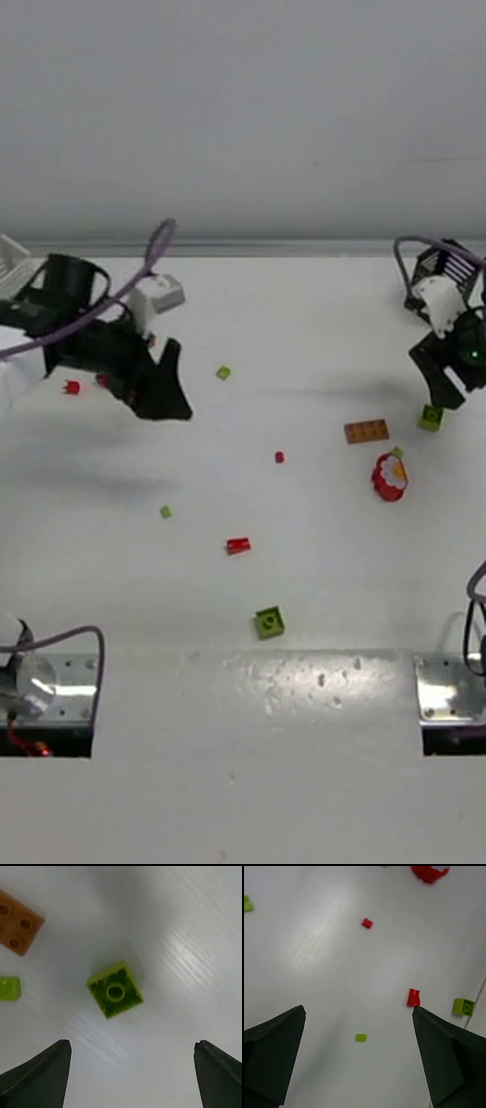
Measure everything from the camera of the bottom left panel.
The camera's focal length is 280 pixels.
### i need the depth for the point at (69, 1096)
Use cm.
26.1 cm

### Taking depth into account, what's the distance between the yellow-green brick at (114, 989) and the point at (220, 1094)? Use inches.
4.9 in

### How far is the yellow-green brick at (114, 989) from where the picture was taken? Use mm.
213 mm

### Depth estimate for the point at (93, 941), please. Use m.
0.215 m

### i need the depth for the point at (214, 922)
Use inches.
8.3 in

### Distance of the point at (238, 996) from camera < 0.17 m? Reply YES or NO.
NO

